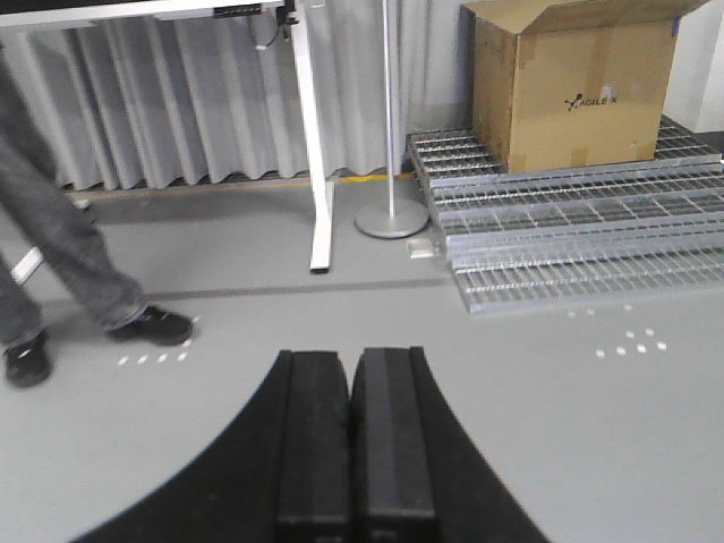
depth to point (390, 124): 1808 mm.
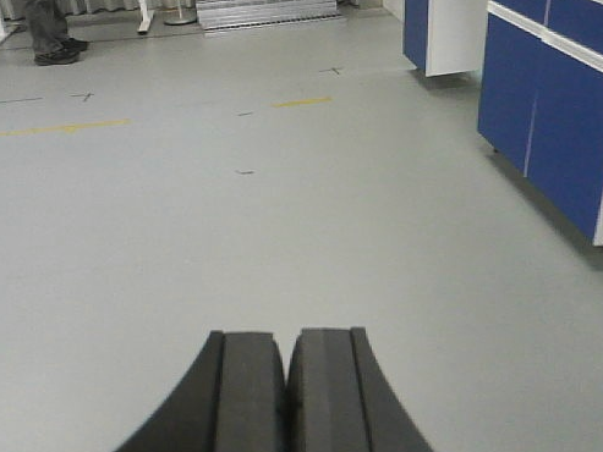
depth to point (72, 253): 1802 mm.
